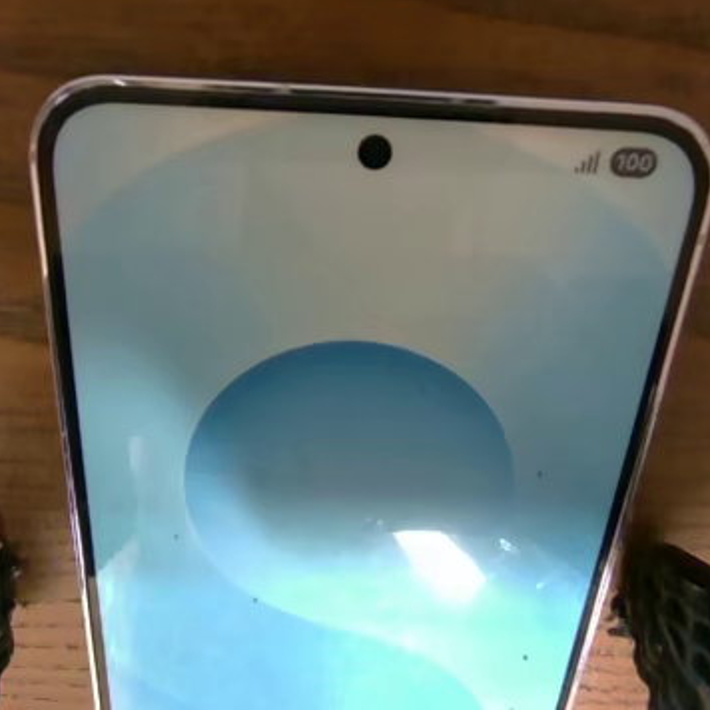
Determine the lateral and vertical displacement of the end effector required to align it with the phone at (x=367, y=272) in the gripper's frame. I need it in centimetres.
right 0.6 centimetres, up 4.9 centimetres
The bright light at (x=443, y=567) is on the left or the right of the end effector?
right
